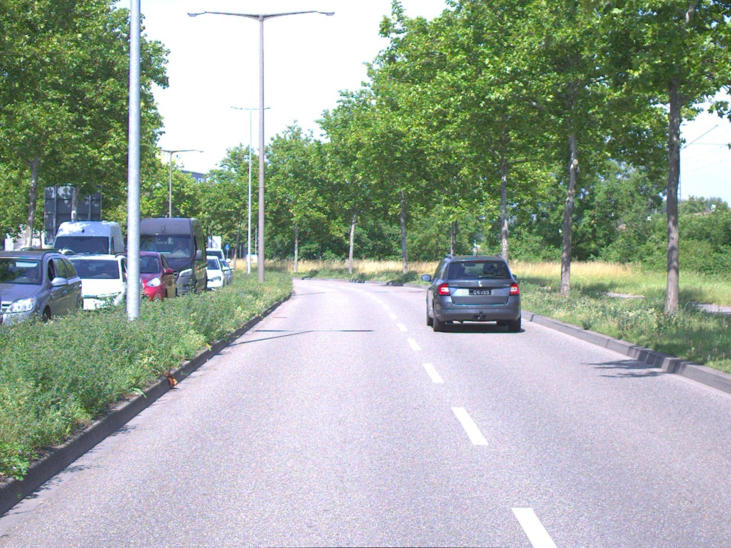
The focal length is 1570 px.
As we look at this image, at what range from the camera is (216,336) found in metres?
22.7

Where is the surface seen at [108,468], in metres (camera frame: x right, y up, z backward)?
(-1.85, -1.40, -11.33)

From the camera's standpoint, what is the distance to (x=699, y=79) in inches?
1147

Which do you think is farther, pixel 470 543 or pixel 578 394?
pixel 578 394

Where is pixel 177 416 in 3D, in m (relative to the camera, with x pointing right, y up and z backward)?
(-1.80, -1.36, -15.07)

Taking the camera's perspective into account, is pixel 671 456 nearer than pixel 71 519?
No

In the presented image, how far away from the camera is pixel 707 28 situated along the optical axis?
31.0m

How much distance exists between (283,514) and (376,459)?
8.44 feet

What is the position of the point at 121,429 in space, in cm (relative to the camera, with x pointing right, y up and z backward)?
(-204, -129, -1309)

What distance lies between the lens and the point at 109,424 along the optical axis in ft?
42.3

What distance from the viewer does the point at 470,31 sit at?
43.9 metres

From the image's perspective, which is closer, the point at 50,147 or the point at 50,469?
the point at 50,469

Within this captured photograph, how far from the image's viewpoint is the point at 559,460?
11.8m

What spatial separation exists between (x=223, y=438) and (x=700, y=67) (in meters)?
16.5

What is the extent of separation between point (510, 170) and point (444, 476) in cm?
5302

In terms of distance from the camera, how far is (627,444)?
41.8 ft

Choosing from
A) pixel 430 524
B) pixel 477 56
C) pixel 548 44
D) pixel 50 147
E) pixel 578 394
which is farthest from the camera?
pixel 50 147

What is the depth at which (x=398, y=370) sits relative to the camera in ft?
68.4

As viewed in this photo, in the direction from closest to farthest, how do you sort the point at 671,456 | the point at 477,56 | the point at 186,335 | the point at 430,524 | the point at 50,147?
the point at 430,524
the point at 671,456
the point at 186,335
the point at 477,56
the point at 50,147

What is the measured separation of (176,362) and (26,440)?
7.81 meters

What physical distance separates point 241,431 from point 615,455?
3.47 metres

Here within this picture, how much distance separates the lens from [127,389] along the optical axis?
1334 cm

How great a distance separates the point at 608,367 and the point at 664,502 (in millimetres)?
11558
